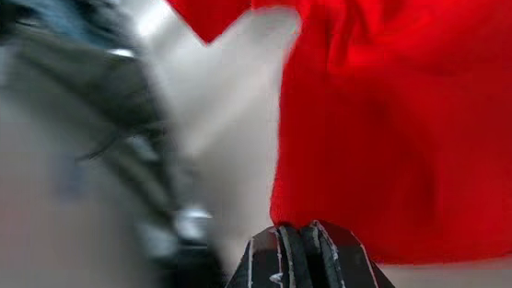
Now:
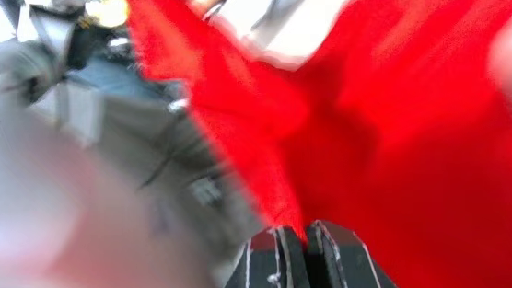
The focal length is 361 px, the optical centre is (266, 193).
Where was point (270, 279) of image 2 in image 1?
on the gripper
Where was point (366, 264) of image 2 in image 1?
on the gripper
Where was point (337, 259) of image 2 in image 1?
on the gripper
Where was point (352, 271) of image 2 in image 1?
on the gripper
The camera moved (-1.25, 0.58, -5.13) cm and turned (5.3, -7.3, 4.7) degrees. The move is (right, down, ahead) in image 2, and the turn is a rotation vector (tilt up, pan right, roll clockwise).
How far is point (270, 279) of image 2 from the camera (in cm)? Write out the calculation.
Match in image 1: it moves with the camera, so can't triangulate
Estimated depth ≈ 6.7 cm
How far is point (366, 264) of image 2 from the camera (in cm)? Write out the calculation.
Match in image 1: it moves with the camera, so can't triangulate
Estimated depth ≈ 7.1 cm
